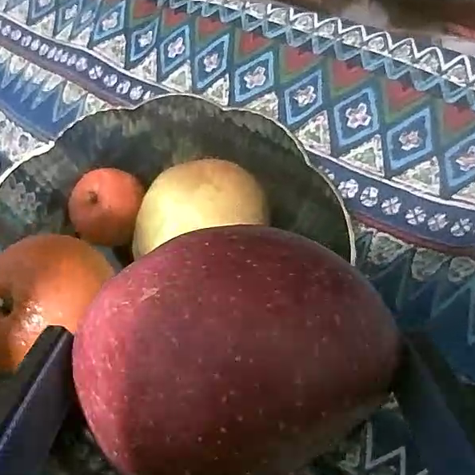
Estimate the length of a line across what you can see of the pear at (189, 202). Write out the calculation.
Real size ≈ 6.1 cm
Opposite edges: (137, 216), (259, 184)
Apparent size = √((259 - 137)² + (216 - 184)²) = 126 px
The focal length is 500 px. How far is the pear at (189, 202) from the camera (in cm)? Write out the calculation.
Depth = focal length · real size / apparent size = 500 · 6.1 / 126 = 24.2 cm
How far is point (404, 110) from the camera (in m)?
0.267
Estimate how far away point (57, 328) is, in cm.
11.0
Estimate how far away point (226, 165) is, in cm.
23.4
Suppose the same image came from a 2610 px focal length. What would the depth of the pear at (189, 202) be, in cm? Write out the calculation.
Depth = focal length · real size / apparent size = 2610 · 6.1 / 126 = 126.4 cm
